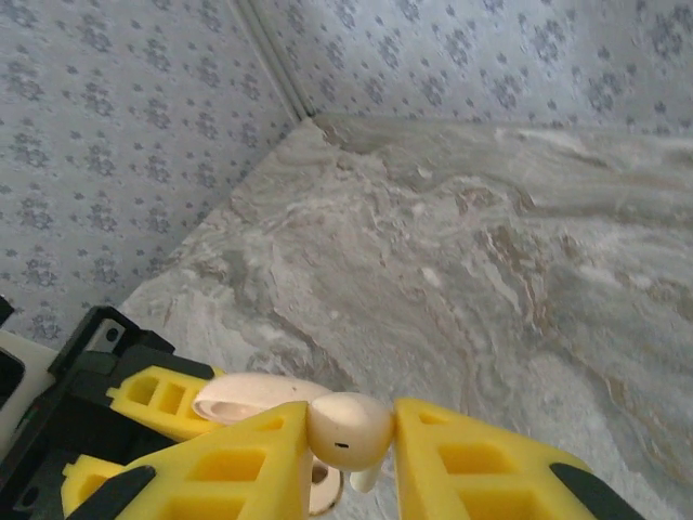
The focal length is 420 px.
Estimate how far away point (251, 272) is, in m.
0.573
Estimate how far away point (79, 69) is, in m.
0.574
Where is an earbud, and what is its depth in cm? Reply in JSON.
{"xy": [350, 425], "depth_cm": 8.3}
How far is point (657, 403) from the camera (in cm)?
30.0
